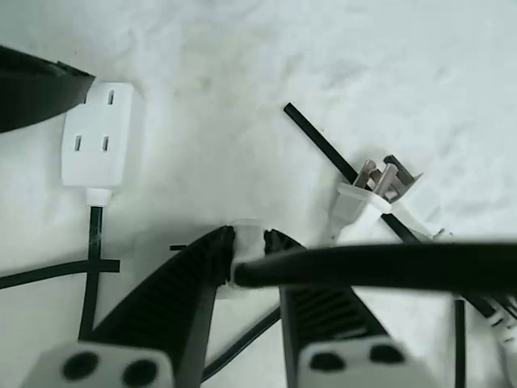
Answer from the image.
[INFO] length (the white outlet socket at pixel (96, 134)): 4.8 centimeters
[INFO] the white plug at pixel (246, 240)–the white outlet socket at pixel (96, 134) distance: 8.6 centimeters
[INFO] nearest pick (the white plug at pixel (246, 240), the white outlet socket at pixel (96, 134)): the white plug
